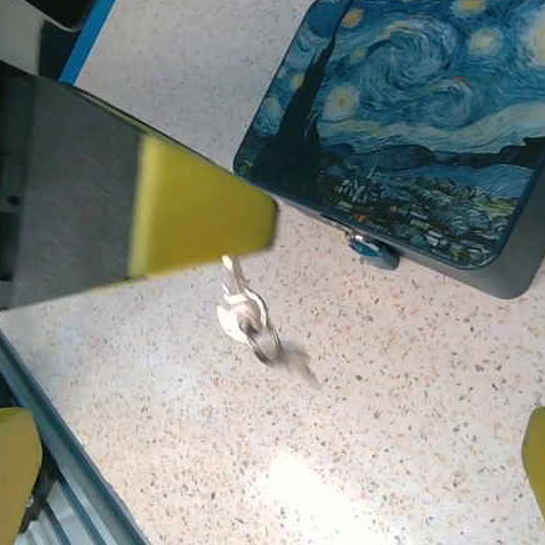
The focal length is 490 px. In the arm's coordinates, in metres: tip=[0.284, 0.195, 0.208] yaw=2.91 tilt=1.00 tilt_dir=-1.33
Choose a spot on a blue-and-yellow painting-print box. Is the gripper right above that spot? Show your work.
Blue-and-yellow painting-print box: at (433, 124)
Spot straight below the gripper: (505, 441)
Gap right in the picture ≈ 0.008 m (measured in the arm's xy plane; from this camera angle, the point appears left of the landing spot)
Gap up in the picture ≈ 0.141 m
Picture right, in the arm's axes = (cos(yaw), sin(yaw)) = (cos(2.91), sin(2.91)) = (-0.973, 0.230)
Picture up, in the arm's axes = (-sin(yaw), cos(yaw)) = (-0.230, -0.973)
Move = gap right * picture right + gap up * picture up = 0.008 * (-0.973, 0.230) + 0.141 * (-0.230, -0.973) = (-0.040, -0.135) m
New position = tip + move = (0.284, 0.195) + (-0.040, -0.135) = (0.244, 0.060) m
Distance to move = sqrt((-0.040)^2 + (-0.135)^2) = 0.141 m
Lined up (within 0.02 m)? 0.141 >= 0.02, so no
